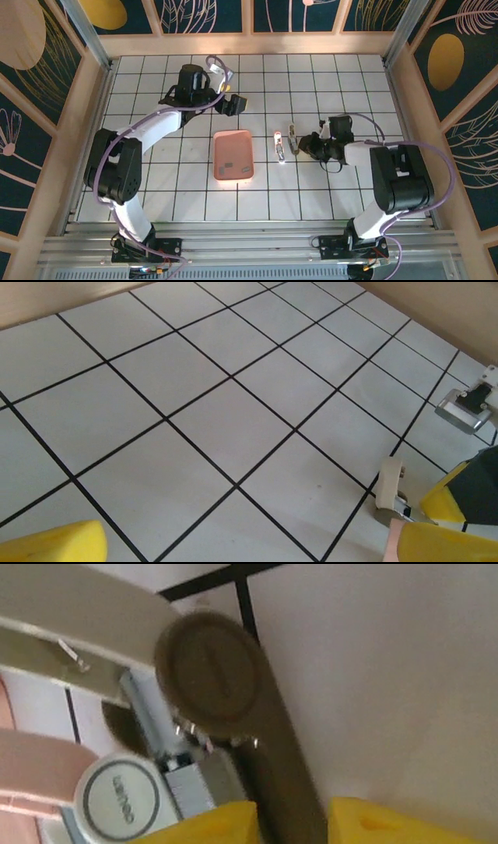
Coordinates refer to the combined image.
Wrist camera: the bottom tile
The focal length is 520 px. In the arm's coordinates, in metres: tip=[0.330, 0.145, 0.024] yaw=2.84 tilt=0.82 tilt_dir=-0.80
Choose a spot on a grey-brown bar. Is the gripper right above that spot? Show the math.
Grey-brown bar: pixel (275, 762)
Where the gripper would land: (337, 802)
Gap right in the image ≈ -0.009 m
Gap up in the image ≈ 0.009 m
Image right, in the arm's axes = (cos(yaw), sin(yaw)) = (cos(2.84), sin(2.84)) = (-0.955, 0.297)
Image up, in the arm's axes = (-sin(yaw), cos(yaw)) = (-0.297, -0.955)
Move = gap right × image right + gap up × image up = -0.009 × (-0.955, 0.297) + 0.009 × (-0.297, -0.955) = (0.006, -0.011) m
New position = tip + move = (0.330, 0.145) + (0.006, -0.011) = (0.336, 0.134) m
Distance to move = √(0.006² + (-0.011)²) = 0.013 m
Lined up (within 0.02 m)? 0.013 < 0.02, so yes
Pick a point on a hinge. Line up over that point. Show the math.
Hinge: pixel (166, 748)
Where the gripper would land: (337, 802)
Gap right in the image ≈ -0.026 m
Gap up in the image ≈ 0.012 m
Image right, in the arm's axes = (cos(yaw), sin(yaw)) = (cos(2.84), sin(2.84)) = (-0.955, 0.297)
Image up, in the arm's axes = (-sin(yaw), cos(yaw)) = (-0.297, -0.955)
Move = gap right × image right + gap up × image up = -0.026 × (-0.955, 0.297) + 0.012 × (-0.297, -0.955) = (0.021, -0.019) m
New position = tip + move = (0.330, 0.145) + (0.021, -0.019) = (0.351, 0.126) m
Distance to move = √(0.021² + (-0.019)²) = 0.028 m
Lined up before moving (within 0.02 m)? 0.028 ≥ 0.02, so no
